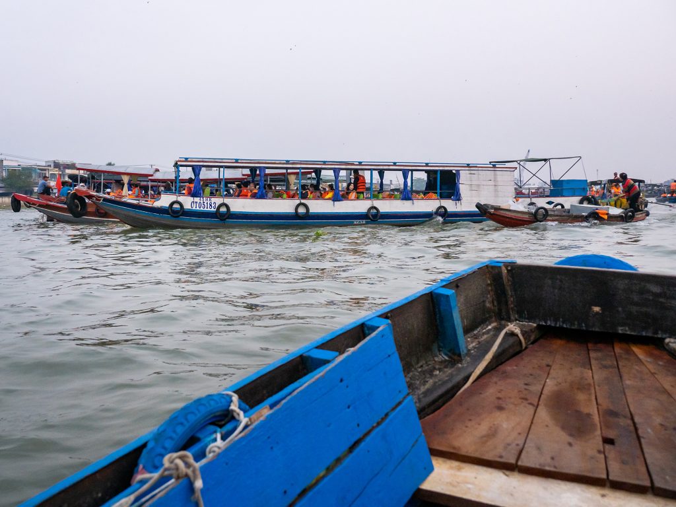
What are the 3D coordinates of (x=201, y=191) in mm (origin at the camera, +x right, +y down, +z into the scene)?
(-4537, -2044, 17109)

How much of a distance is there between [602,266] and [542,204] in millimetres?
21017

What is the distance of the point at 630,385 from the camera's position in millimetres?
2717

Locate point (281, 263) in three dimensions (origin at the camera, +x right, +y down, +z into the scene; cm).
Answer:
(-107, 19, 984)

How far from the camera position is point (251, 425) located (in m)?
1.27

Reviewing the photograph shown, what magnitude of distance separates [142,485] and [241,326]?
438 centimetres

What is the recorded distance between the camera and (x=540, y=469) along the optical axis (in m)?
1.93

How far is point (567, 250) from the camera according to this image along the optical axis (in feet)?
38.9

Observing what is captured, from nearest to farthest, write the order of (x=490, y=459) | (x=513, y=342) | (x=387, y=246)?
(x=490, y=459), (x=513, y=342), (x=387, y=246)

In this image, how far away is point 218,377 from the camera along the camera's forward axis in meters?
4.04

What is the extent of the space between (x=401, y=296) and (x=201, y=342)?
9.18 feet

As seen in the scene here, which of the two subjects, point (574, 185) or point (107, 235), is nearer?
point (107, 235)

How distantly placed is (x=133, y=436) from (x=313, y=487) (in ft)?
7.07

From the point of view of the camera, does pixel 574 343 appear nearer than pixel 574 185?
Yes

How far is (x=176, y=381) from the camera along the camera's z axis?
157 inches

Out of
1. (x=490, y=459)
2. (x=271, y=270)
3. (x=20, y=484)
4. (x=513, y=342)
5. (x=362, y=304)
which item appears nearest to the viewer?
(x=490, y=459)

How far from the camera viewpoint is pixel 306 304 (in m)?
6.38

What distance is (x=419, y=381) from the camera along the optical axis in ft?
9.00

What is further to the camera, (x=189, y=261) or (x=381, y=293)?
(x=189, y=261)

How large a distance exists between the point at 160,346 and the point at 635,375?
3832 millimetres

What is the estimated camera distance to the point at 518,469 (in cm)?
196

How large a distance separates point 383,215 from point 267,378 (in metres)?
16.8

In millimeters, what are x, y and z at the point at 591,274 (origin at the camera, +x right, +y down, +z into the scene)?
(1714, 145, 3496)
